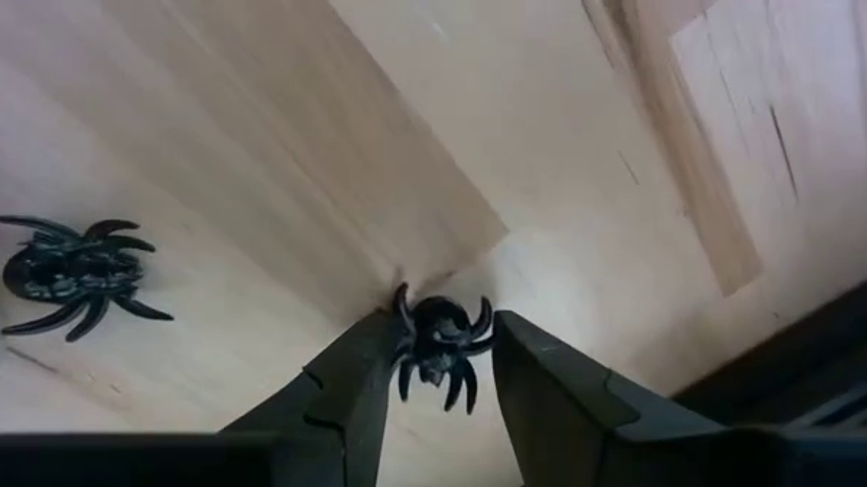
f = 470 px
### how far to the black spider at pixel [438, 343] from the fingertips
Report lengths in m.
0.004

